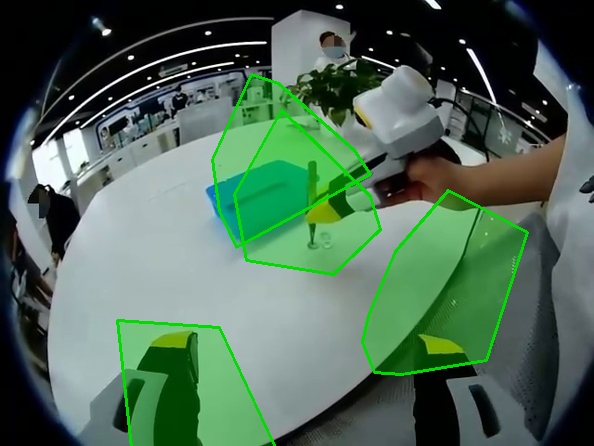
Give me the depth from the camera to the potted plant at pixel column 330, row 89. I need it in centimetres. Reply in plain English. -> Its depth is about 51.6 centimetres.
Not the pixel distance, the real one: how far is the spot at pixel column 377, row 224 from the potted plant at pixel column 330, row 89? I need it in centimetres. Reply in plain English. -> That's roughly 53.0 centimetres.
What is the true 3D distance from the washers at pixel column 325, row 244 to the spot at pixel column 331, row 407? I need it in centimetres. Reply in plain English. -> About 21.1 centimetres.
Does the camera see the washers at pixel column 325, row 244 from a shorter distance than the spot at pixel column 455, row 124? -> Yes.
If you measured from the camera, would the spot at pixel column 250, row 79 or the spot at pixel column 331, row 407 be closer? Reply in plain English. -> Looks like the spot at pixel column 331, row 407.
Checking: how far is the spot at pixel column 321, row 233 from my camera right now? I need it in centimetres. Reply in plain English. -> About 29.8 centimetres.
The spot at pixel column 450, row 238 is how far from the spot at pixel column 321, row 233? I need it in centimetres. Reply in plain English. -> Roughly 24.2 centimetres.
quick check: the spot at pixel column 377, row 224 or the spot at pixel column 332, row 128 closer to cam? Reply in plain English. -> It's the spot at pixel column 377, row 224.
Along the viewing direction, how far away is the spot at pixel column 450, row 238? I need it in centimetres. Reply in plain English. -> I'd estimate 29.2 centimetres.
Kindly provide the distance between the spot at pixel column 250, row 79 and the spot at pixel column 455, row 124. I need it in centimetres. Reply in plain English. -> Estimated: 583.0 centimetres.
